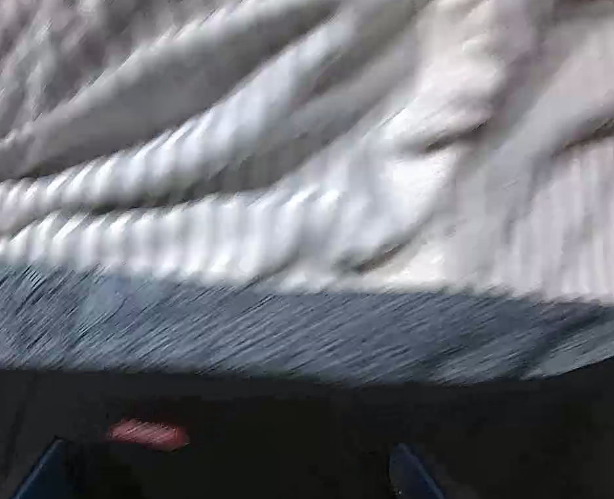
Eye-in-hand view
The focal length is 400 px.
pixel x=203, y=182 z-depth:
198 mm
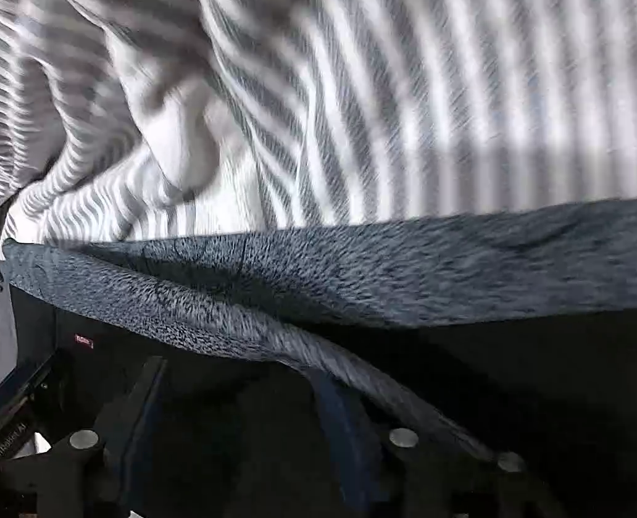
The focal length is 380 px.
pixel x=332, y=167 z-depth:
144 mm
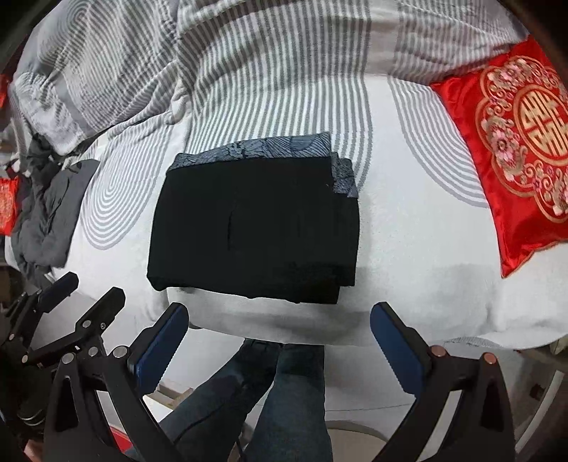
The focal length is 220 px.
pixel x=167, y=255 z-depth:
283 mm
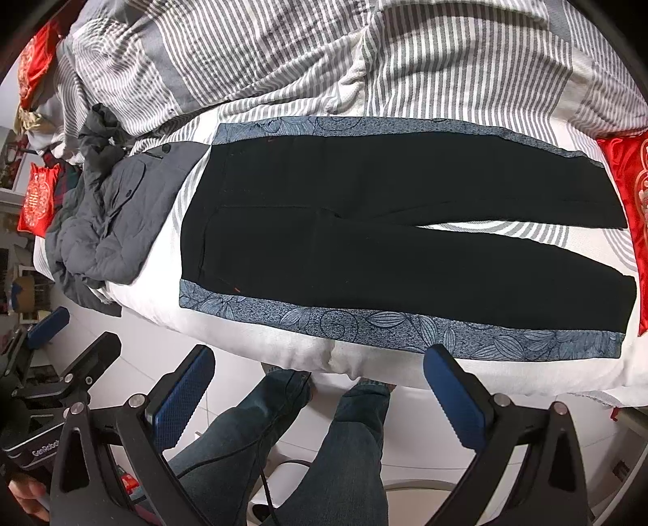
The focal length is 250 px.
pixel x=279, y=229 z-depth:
362 mm
